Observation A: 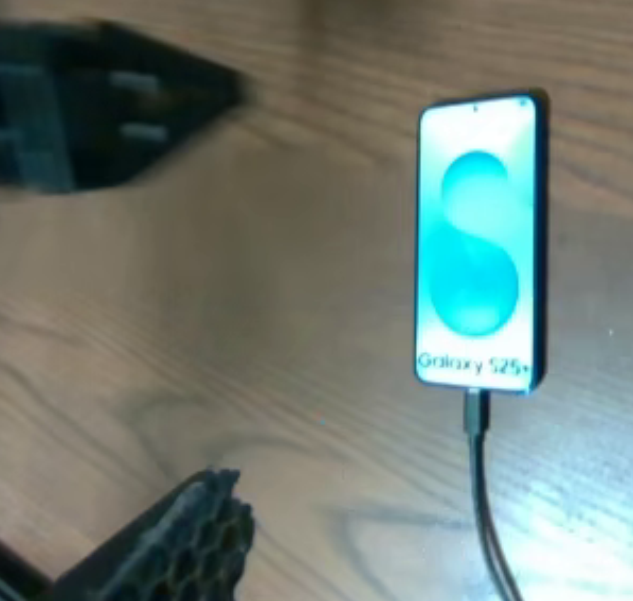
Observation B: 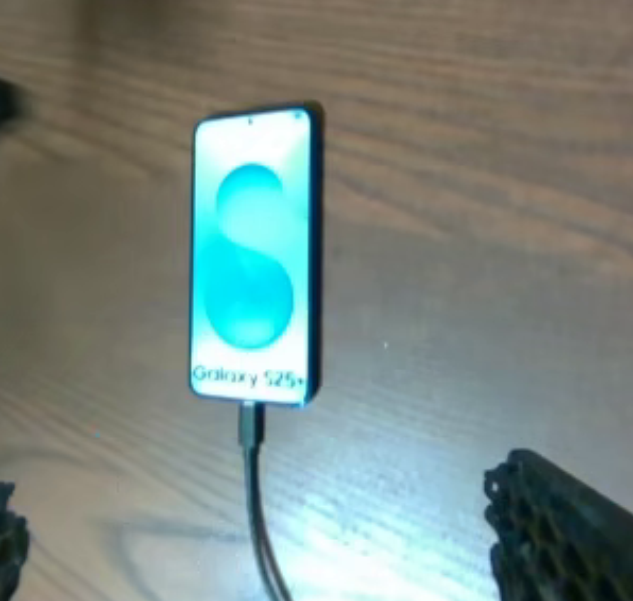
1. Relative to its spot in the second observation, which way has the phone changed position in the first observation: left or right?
right
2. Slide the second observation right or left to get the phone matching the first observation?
right
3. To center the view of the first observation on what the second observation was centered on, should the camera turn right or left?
right
